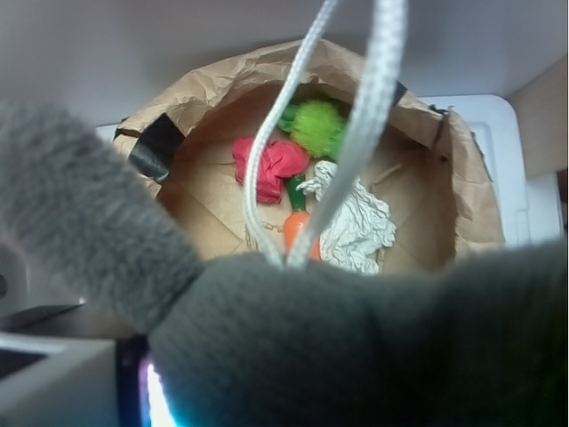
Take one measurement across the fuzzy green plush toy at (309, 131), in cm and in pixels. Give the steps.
Actual size ≈ 4.2 cm
Edge pixels: (305, 150), (318, 99)
Size in the image = sqrt((318 - 305)^2 + (150 - 99)^2) = 53 px
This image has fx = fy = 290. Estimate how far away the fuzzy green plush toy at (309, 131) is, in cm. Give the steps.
Depth = focal length * actual size / size in the image = 290 * 4.2 / 53 = 23.0 cm
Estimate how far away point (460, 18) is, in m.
0.16
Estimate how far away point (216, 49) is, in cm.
18.7
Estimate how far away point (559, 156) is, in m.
0.20
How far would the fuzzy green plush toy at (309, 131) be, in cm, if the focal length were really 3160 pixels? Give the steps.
Depth = focal length * actual size / size in the image = 3160 * 4.2 / 53 = 250.4 cm
